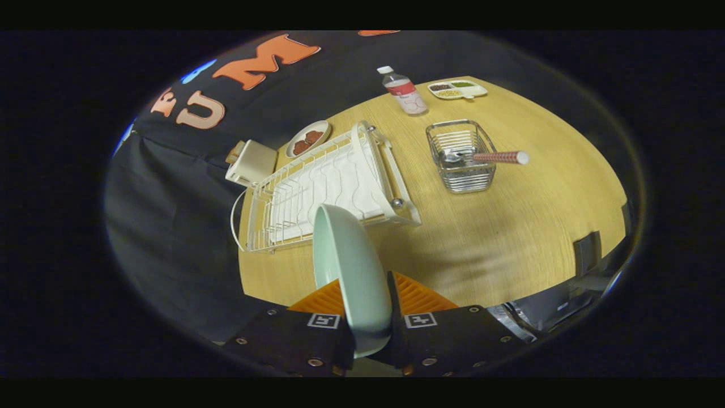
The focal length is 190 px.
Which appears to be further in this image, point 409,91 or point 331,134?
point 331,134

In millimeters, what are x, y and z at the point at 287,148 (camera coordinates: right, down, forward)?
(-287, -256, 585)

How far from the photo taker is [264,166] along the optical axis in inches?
23.06

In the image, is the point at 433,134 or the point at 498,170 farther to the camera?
the point at 433,134

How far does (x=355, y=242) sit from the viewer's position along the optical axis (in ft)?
0.357

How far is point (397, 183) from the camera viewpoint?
34.0 cm

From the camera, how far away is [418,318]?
0.228ft

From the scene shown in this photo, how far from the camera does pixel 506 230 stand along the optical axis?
0.742 ft

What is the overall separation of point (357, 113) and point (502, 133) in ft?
1.387

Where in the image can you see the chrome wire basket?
(462, 159)

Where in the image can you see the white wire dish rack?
(323,187)

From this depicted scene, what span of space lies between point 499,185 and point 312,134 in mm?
557

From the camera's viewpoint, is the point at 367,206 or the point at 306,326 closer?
the point at 306,326

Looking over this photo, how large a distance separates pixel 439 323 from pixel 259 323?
0.271 ft

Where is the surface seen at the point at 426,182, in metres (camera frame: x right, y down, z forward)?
(0.107, -0.061, 0.325)

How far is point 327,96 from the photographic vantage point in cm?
55.0

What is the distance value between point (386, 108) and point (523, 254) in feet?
1.696

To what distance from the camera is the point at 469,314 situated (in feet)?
0.215

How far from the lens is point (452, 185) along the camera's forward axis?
0.269 metres
